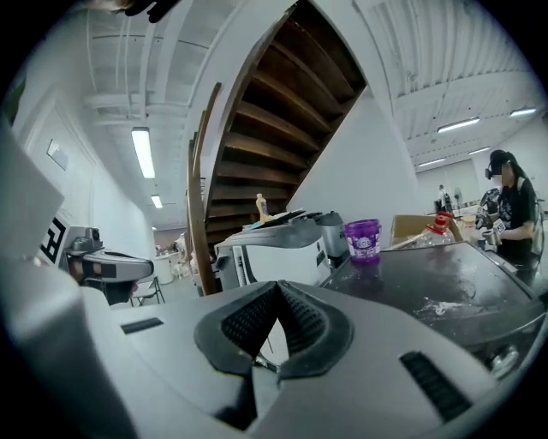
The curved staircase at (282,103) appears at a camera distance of 903 millimeters.
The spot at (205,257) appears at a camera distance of 1306 millimeters.
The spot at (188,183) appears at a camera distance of 1287 millimeters.
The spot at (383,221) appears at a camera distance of 1190 millimeters.
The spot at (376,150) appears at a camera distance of 1139 millimeters.
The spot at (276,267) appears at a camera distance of 553 millimeters.
